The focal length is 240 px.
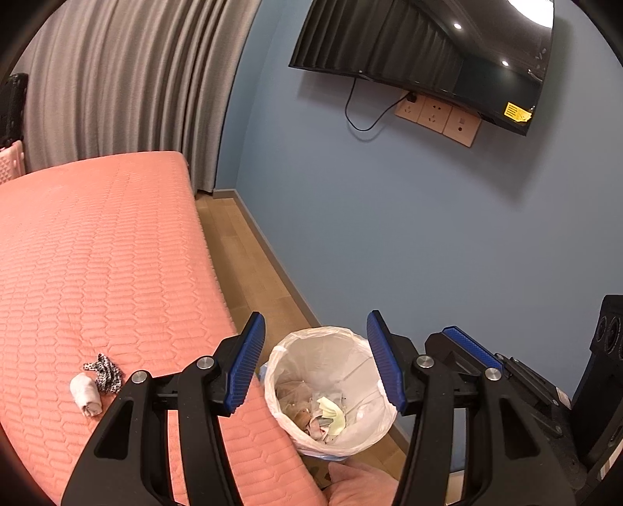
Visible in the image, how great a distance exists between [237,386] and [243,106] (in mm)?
1833

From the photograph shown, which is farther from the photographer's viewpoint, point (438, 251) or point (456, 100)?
point (438, 251)

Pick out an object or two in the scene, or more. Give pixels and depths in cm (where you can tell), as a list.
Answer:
- small white wad (86, 394)
- wood floor (249, 265): 134.8 cm
- pink quilted bed (97, 265)
- blue wall (409, 234): 66.3 cm
- black-and-white patterned scrap (104, 373)
- trash bin (331, 389): 54.9 cm

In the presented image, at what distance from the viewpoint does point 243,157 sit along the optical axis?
1667 mm

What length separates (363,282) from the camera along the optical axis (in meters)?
0.842

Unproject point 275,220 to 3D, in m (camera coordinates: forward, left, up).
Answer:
(1.330, 0.216, 0.182)

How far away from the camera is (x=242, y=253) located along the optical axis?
4.624 ft

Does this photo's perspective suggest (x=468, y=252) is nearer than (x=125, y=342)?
No

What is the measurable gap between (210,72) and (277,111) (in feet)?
2.057

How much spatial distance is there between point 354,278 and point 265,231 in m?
0.766

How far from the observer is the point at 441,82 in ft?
1.262

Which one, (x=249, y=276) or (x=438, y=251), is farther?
(x=249, y=276)

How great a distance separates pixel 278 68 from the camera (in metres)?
1.123

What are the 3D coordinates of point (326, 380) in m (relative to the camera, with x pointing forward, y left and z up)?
(0.550, -0.031, -0.325)

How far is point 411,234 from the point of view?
0.656 m

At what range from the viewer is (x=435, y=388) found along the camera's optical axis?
2.56 inches

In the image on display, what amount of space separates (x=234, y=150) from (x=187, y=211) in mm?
1208

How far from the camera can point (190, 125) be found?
1.342m
